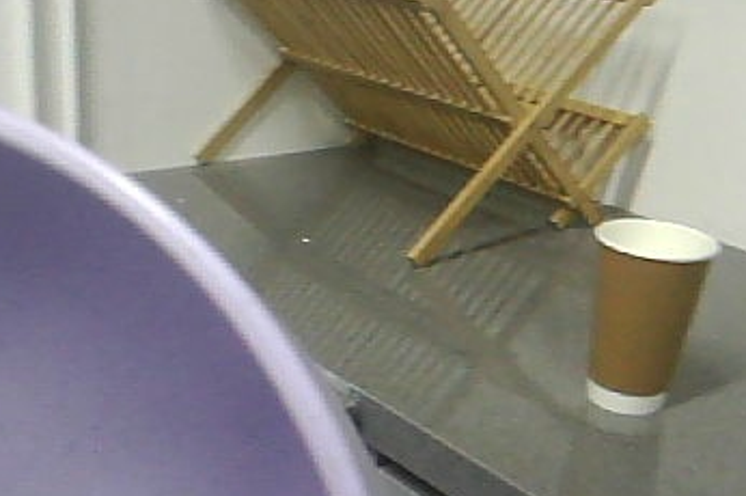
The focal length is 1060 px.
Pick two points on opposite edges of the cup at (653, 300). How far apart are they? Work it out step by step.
Physical size ≈ 15.1 cm
Edge pixels: (647, 413), (658, 220)
Size in the image = √((658 - 647)² + (413 - 220)²) = 193 px
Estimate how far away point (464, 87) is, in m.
1.113
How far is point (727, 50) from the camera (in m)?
1.200
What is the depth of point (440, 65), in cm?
109.7
